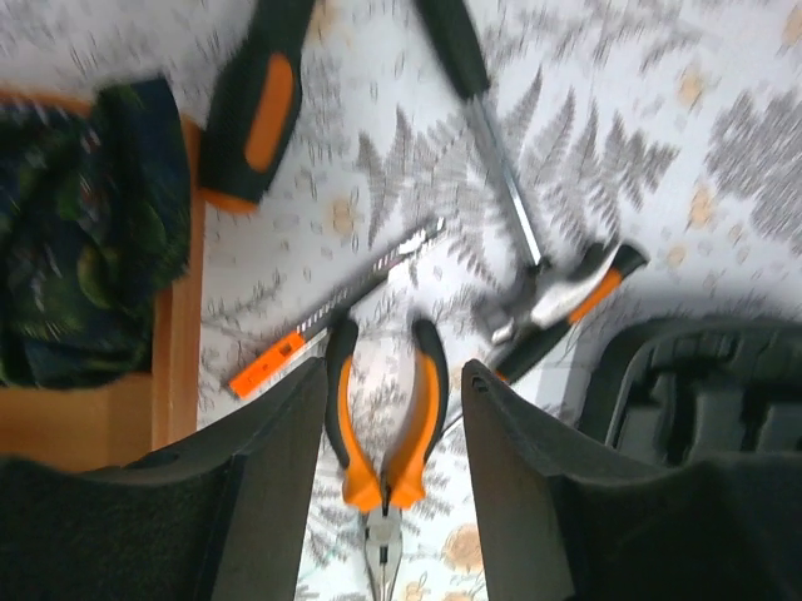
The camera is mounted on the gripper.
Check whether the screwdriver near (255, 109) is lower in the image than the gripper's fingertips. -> No.
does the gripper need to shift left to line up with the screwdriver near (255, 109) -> yes
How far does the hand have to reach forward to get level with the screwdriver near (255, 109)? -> The screwdriver near (255, 109) is 8.2 cm ahead.
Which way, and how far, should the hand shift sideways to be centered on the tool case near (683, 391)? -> It's 14.5 cm right.
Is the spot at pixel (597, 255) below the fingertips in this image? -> No.
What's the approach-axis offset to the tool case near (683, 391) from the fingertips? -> 4.2 cm ahead.
